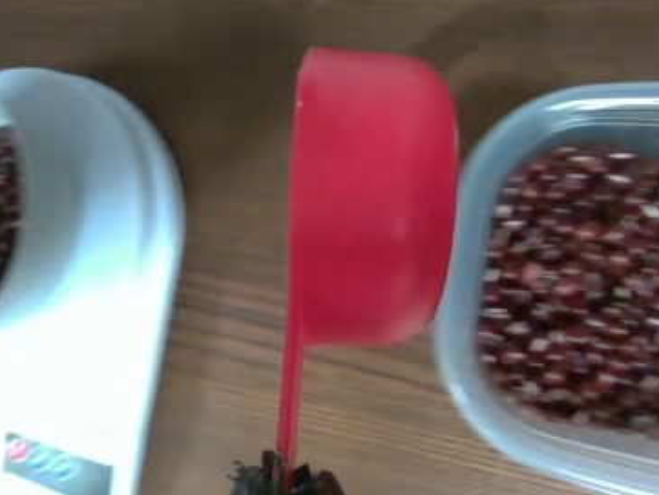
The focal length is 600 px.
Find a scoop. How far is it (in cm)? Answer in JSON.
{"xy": [373, 148], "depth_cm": 9.3}
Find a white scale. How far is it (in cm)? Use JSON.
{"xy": [17, 417], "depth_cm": 29.1}
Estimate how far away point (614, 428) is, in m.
0.192
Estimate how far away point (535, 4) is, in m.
0.251
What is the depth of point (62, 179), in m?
0.249
